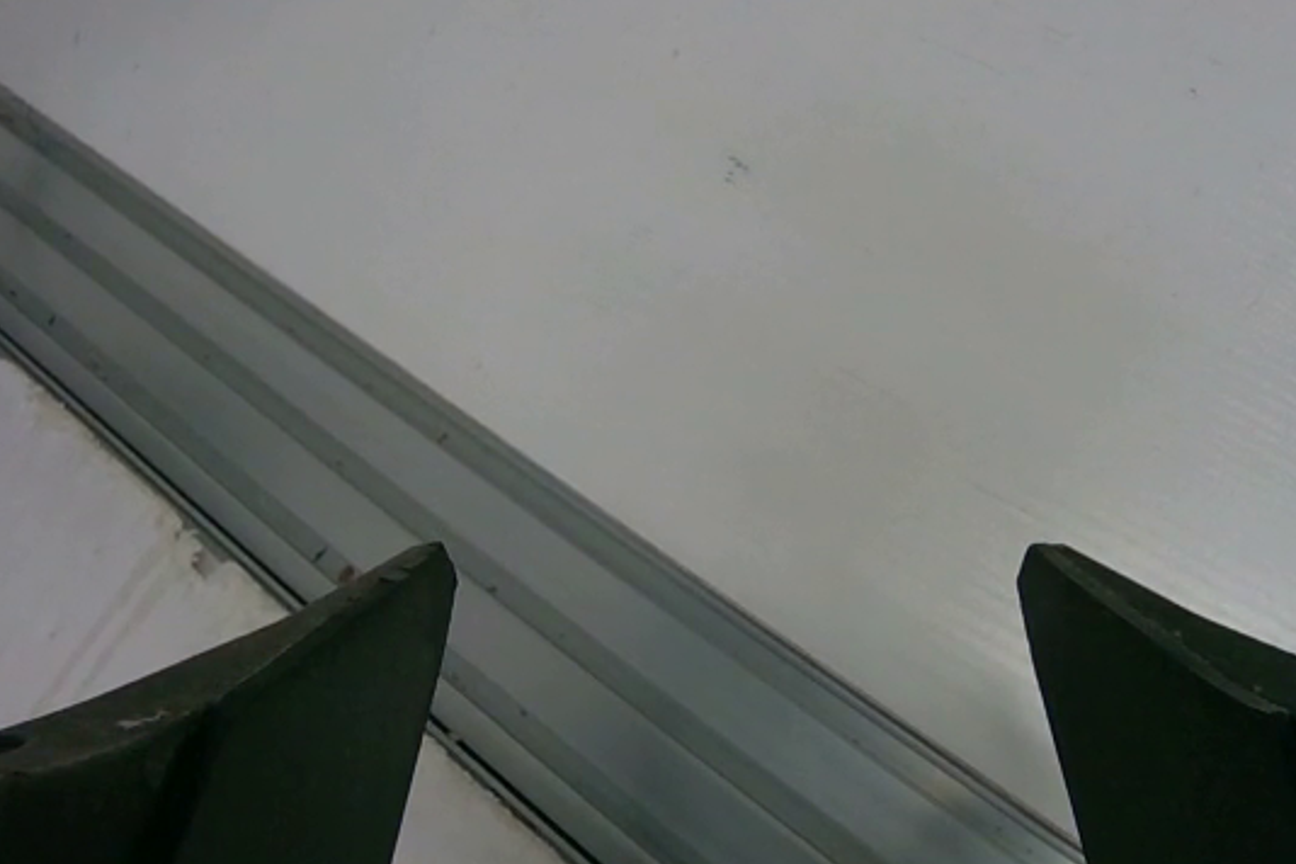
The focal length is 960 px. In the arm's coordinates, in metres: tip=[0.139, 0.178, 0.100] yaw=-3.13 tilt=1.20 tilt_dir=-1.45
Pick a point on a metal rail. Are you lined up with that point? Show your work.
Metal rail: at (777, 828)
Spot straight below the gripper: (852, 645)
Gap right in the picture ≈ -0.022 m
Gap up in the picture ≈ -0.046 m
Picture right, in the arm's axes = (cos(yaw), sin(yaw)) = (cos(-3.13), sin(-3.13)) = (-1.000, -0.012)
Picture up, in the arm's axes = (-sin(yaw), cos(yaw)) = (0.012, -1.000)
Move = gap right × picture right + gap up × picture up = -0.022 × (-1.000, -0.012) + (-0.046) × (0.012, -1.000) = (0.021, 0.046) m
Target = tip + move = (0.139, 0.178) + (0.021, 0.046) = (0.160, 0.224) m
Distance to move = √(0.021² + 0.046²) = 0.051 m
Lined up (within 0.02 m)? 0.051 ≥ 0.02, so no
